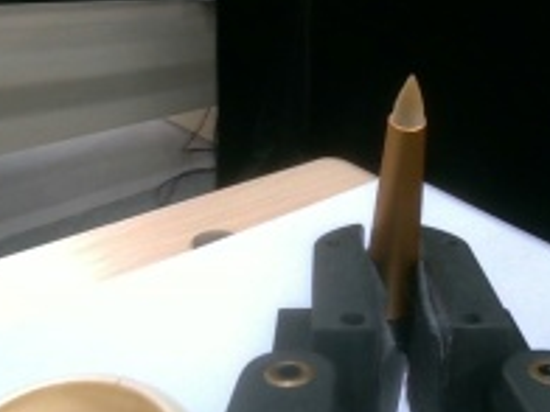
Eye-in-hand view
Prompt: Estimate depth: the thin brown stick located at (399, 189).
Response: 9.1 cm

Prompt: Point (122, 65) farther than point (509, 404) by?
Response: 167.7 cm

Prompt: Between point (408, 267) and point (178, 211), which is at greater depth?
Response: point (178, 211)

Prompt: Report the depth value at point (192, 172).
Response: 221.3 cm

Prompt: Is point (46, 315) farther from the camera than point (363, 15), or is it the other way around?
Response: point (363, 15)

